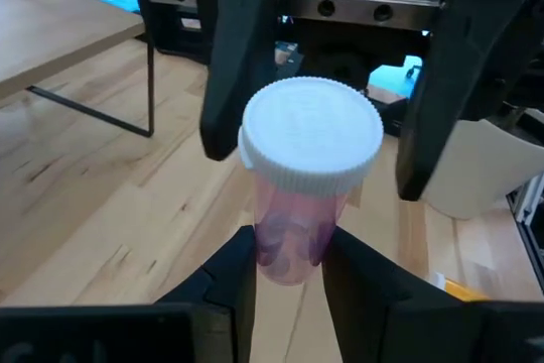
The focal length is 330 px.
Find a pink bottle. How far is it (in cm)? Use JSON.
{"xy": [311, 125], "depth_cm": 6.4}
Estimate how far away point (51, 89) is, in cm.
45.0
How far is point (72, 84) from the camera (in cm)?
46.9
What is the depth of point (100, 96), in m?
0.463
